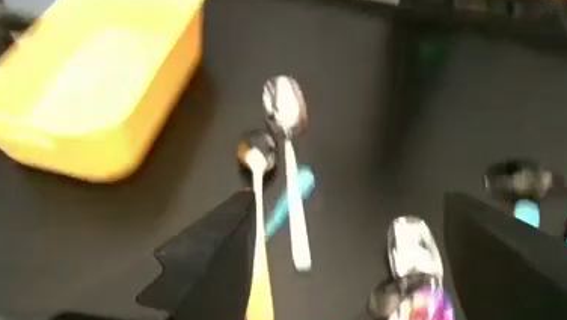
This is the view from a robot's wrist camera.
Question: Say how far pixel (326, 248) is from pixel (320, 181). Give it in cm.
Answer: 5.9 centimetres

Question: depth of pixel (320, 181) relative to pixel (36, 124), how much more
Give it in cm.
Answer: 6.3 centimetres

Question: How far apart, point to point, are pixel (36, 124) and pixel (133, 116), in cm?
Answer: 6.3 centimetres

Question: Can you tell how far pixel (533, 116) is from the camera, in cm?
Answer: 44.5 centimetres

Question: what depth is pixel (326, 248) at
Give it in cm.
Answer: 36.8 centimetres

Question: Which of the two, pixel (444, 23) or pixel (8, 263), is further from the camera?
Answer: pixel (444, 23)

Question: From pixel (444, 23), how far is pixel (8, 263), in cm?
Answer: 46.6 centimetres

